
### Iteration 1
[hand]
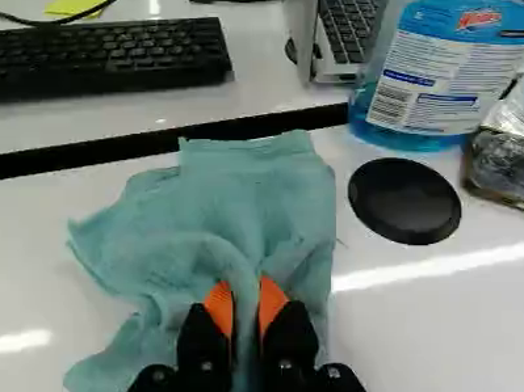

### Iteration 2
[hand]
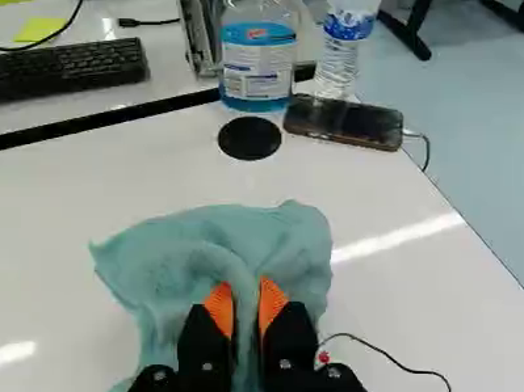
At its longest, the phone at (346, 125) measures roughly 0.162m.
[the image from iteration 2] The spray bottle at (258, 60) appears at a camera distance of 0.406m.
